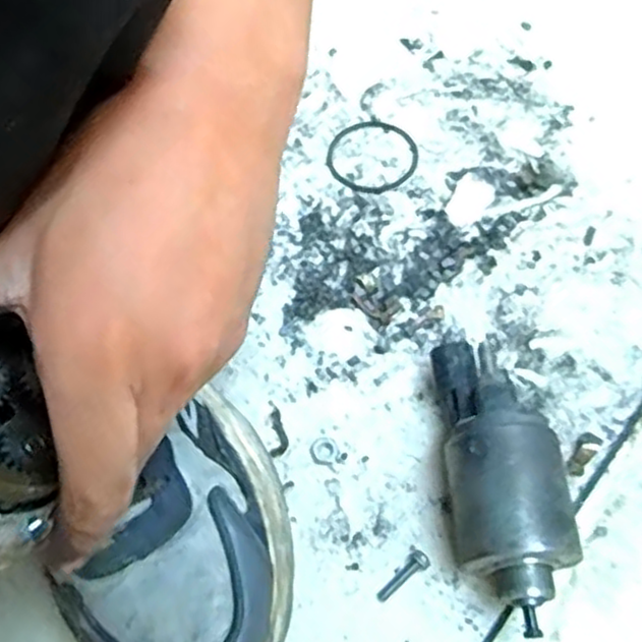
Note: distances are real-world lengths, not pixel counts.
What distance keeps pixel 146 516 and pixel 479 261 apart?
239 mm

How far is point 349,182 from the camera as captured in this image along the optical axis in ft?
1.553

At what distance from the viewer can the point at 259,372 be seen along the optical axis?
0.409 meters

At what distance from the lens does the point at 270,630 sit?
1.064 ft

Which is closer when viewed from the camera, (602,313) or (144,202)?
(144,202)

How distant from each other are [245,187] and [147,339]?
0.053 metres

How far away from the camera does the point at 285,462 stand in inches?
15.04

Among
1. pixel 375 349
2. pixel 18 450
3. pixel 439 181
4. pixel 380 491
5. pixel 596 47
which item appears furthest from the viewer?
pixel 596 47

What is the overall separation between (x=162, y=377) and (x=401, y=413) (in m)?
0.213

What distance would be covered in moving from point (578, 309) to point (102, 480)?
309 mm

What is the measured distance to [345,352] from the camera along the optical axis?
0.413 meters

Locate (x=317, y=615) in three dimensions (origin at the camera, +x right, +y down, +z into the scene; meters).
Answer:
(-0.001, 0.135, 0.346)

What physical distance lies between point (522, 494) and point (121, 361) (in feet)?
0.648

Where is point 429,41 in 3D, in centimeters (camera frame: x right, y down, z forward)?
(7.8, -19.9, 53.3)

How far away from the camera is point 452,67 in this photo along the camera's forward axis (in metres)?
0.521

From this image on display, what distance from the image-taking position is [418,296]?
0.429 m

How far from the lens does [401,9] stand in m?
0.554

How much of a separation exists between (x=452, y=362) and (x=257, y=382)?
0.345ft

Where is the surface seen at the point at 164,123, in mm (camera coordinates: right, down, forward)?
(-43, -54, 203)

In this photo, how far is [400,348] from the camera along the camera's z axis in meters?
0.415

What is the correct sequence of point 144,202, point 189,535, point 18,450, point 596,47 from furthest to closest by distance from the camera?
point 596,47
point 189,535
point 18,450
point 144,202

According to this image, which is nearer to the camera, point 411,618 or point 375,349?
point 411,618

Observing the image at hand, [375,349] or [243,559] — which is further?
[375,349]
